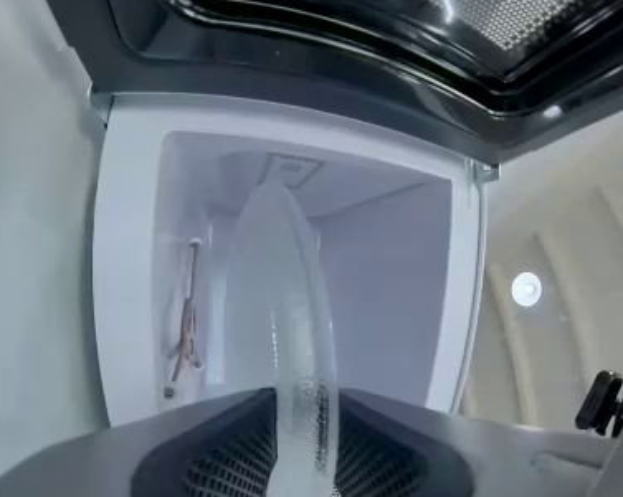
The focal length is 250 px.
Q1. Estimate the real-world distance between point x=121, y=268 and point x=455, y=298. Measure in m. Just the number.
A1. 0.190

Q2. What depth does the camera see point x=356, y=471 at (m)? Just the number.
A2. 0.075

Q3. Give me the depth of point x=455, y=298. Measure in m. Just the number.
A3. 0.148

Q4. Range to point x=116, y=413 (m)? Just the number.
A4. 0.097

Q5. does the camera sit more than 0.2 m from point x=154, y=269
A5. No.

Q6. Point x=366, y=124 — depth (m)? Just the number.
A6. 0.132

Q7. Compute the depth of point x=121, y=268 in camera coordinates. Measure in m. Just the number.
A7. 0.101

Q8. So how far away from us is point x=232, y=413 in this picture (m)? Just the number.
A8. 0.078

